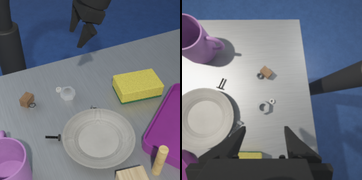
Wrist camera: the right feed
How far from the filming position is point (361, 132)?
3.675 ft

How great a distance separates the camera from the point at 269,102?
0.988 ft

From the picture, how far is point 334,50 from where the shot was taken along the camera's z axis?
122.4cm

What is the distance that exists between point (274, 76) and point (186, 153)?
0.298m

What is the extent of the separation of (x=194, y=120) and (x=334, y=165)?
1.329 m

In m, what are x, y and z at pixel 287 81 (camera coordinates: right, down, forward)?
(0.046, -0.025, 0.315)

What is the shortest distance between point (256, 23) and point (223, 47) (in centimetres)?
14.0

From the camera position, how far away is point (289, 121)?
0.984 ft

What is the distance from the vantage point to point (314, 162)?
83mm

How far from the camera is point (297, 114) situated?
0.305 metres

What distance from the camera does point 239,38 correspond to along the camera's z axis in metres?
0.319

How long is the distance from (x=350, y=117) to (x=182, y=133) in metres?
1.407

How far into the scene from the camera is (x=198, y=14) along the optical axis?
1121 millimetres

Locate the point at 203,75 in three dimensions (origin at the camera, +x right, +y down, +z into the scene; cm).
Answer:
(-19.1, -4.1, 29.4)

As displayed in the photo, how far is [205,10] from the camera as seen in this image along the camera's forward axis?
1.134 meters

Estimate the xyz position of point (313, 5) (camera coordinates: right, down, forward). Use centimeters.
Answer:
(51.2, -104.6, 128.0)
